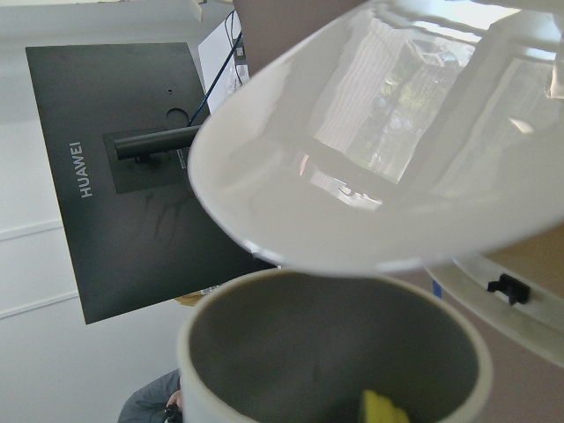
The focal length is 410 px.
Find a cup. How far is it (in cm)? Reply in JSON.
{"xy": [285, 345], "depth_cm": 14.8}
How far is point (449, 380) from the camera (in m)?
0.122
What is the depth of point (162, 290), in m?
0.740
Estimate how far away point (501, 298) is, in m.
0.156
